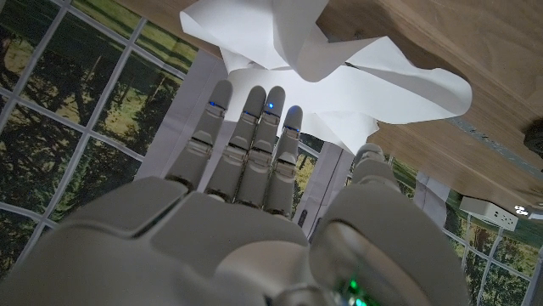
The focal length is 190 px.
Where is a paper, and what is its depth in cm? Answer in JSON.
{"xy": [334, 88], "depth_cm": 27.8}
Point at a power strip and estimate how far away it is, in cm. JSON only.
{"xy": [484, 209], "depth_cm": 58.6}
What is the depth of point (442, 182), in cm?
59.7
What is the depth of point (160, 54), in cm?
43.0
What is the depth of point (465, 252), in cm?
63.7
